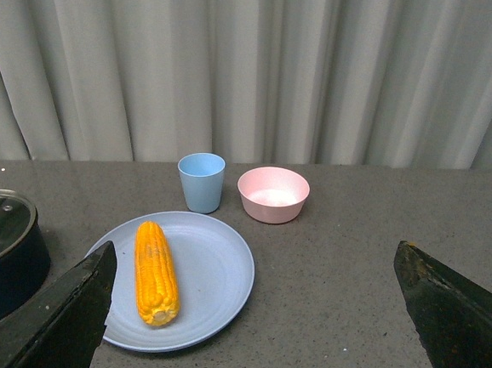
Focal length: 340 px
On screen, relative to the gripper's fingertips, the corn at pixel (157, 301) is lower.
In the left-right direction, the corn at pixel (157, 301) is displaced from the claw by 7.6 cm to the left.
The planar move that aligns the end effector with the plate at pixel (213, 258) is 1.9 cm to the left and 27.2 cm down.
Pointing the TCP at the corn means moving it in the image down.
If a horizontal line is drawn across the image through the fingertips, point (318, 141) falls above it.
